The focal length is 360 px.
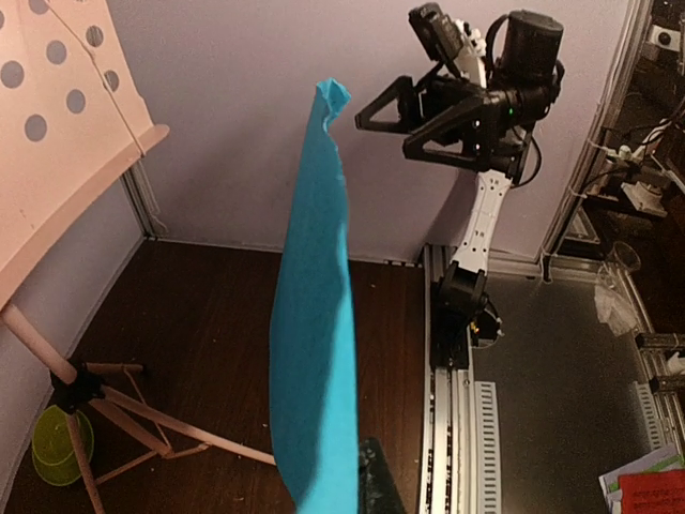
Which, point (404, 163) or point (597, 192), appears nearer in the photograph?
point (404, 163)

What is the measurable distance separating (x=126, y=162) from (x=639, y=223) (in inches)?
56.06

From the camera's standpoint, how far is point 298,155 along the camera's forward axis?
2.295ft

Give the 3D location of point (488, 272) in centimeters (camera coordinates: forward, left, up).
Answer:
(76.7, -30.5, -1.0)

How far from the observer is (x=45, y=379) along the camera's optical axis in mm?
521

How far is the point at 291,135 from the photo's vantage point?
668 millimetres

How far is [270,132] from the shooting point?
0.667 m

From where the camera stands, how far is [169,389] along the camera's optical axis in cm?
55.9

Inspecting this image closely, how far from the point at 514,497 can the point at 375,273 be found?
513 millimetres

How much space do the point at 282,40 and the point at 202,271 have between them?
1.667 ft

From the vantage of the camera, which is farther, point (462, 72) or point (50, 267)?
point (50, 267)

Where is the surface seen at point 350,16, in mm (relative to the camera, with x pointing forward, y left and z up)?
(491, 2, 409)

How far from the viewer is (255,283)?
2.423 feet

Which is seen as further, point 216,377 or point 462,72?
point 216,377

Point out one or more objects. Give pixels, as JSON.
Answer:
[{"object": "blue page", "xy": [317, 321]}]

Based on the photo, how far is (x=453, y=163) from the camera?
0.940 ft

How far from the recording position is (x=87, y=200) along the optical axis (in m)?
0.205

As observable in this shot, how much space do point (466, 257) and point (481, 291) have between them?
0.060 metres
